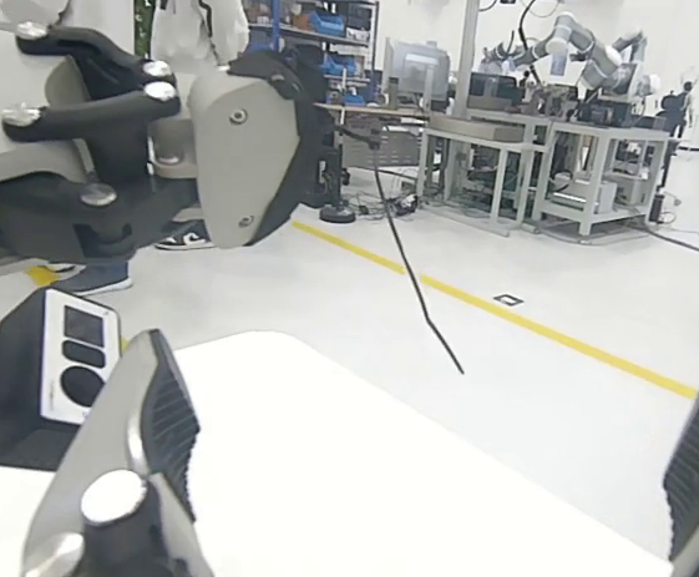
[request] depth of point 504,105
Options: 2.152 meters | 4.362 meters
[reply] 4.362 meters
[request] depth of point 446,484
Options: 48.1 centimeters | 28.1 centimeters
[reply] 48.1 centimeters
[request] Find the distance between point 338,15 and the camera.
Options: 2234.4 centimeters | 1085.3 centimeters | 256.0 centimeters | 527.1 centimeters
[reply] 527.1 centimeters
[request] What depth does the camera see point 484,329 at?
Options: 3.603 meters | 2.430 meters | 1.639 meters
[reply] 2.430 meters
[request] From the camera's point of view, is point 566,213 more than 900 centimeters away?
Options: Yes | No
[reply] No
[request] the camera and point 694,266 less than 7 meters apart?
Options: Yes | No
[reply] Yes
